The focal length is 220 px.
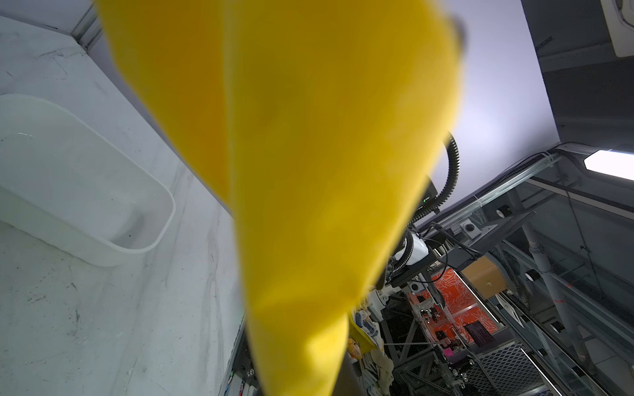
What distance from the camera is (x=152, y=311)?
1.169 feet

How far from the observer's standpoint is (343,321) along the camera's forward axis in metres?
0.07

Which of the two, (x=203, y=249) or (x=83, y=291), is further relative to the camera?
(x=203, y=249)

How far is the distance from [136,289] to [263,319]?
0.40 meters

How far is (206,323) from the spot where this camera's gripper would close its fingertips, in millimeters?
423

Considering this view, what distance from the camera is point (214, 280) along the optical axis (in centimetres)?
49.7

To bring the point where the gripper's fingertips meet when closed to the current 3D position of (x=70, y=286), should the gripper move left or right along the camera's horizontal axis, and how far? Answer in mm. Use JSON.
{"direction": "left", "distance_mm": 313}

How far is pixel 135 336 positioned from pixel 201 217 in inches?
11.39

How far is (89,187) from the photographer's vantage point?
14.83 inches

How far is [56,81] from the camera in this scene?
43.4 cm

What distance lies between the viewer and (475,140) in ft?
2.21

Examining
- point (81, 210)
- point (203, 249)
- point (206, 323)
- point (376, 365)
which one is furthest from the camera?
point (203, 249)

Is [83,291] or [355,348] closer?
[355,348]

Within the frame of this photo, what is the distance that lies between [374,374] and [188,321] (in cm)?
44.2

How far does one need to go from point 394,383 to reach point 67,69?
3.69 m

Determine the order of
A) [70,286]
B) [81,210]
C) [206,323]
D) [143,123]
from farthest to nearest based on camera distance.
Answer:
[143,123] → [206,323] → [81,210] → [70,286]

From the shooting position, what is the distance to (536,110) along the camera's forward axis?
0.64 meters

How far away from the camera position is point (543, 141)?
668mm

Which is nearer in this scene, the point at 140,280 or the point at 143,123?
the point at 140,280

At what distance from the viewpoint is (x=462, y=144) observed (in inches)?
26.66

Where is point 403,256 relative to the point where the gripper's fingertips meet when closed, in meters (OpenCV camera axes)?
(0.135, 0.033, 0.231)

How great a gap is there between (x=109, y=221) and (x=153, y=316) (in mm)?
167

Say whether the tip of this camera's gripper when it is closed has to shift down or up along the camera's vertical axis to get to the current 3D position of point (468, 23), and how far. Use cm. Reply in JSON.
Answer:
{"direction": "up", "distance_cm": 46.4}

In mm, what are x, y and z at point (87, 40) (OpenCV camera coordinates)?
(-578, -374, 575)

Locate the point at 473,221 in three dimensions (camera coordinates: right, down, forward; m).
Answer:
(0.555, 0.086, 0.762)

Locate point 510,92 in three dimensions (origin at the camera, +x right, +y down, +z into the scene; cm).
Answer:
(56.0, -26.9, 62.6)

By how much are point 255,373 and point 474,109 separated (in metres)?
0.81
